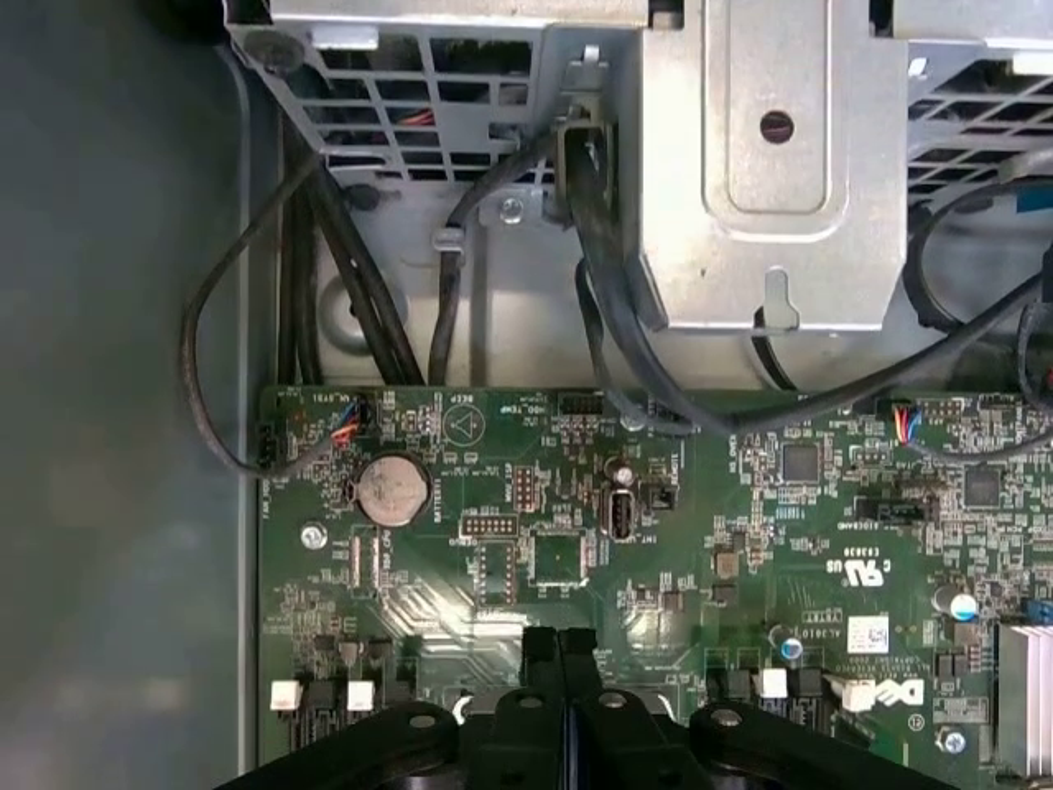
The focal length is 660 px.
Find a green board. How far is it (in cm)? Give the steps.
Pixel: (816, 530)
Edges: (259, 569), (1023, 600)
Span in pixels = sqrt((1023 - 259)^2 + (600 - 569)^2) = 765 px
Physical span: about 23.5 cm
Distance = focal length * physical span / span in pixels = 660 * 23.5 / 765 = 20.3 cm
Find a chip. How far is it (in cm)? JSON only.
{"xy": [798, 456], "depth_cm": 19.8}
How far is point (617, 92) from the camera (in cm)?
12.5
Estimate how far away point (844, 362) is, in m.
0.212
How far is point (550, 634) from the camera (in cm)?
14.9
